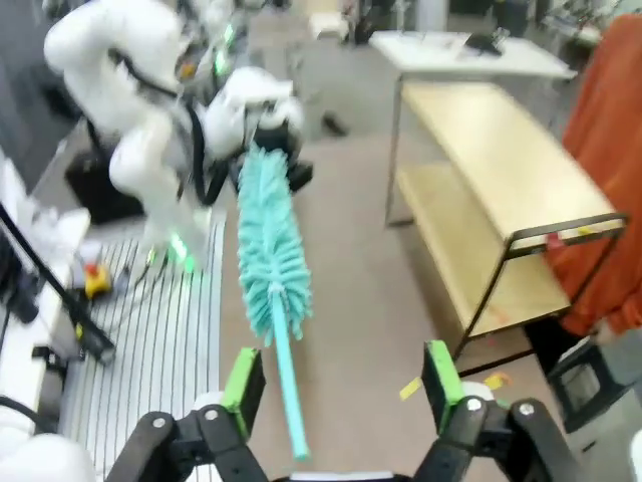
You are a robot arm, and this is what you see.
the shelf at pixel x=492, y=160 depth: 395 millimeters
pixel x=115, y=275 depth: 1035 millimeters
proximity winner pixel x=328, y=117 vs pixel x=581, y=175: pixel x=581, y=175
foreground pick, pixel x=492, y=169 vs pixel x=553, y=205: pixel x=553, y=205
depth reading for pixel x=449, y=332: 621 millimeters
